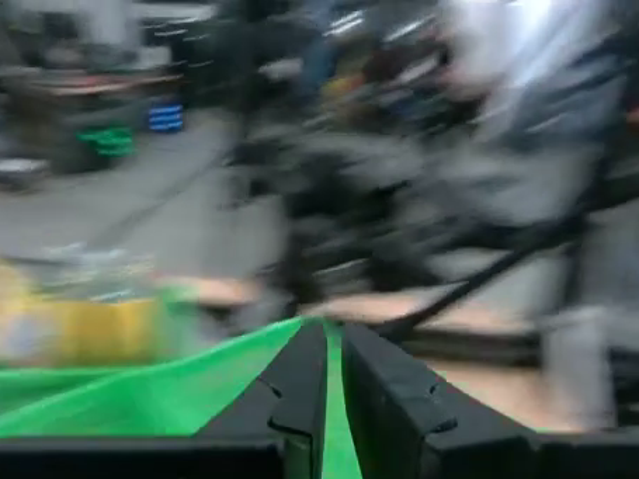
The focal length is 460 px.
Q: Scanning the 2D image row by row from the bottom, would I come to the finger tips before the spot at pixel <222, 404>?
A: no
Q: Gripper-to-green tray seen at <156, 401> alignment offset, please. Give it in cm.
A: 8.8 centimetres left, 11.0 centimetres down
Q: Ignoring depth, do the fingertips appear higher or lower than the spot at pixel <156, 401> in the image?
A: higher
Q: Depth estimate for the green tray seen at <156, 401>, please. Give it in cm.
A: 25.9 centimetres
